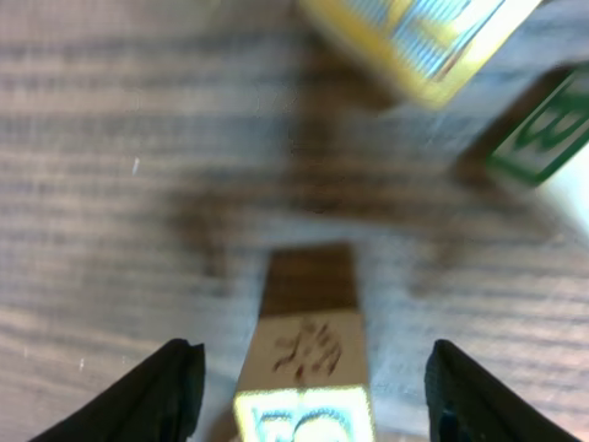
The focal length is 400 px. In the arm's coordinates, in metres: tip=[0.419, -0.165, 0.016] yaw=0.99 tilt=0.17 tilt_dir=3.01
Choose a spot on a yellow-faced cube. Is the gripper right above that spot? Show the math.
Yellow-faced cube: at (303, 394)
Going straight down, the gripper lands at: (296, 363)
Error right in the image ≈ 0.002 m
Error up in the image ≈ 0.000 m
Image right, in the arm's axes = (cos(yaw), sin(yaw)) = (cos(0.99), sin(0.99)) = (0.549, 0.836)
Image up, in the arm's axes = (-sin(yaw), cos(yaw)) = (-0.836, 0.549)
Move = error right × image right + error up × image up = 0.002 × (0.549, 0.836) + 0.000 × (-0.836, 0.549) = (0.001, 0.002) m
New position = tip + move = (0.419, -0.165) + (0.001, 0.002) = (0.420, -0.163) m
Length of the move = √(0.001² + 0.002²) = 0.002 m
Lined up (within 0.02 m)? 0.002 < 0.02, so yes
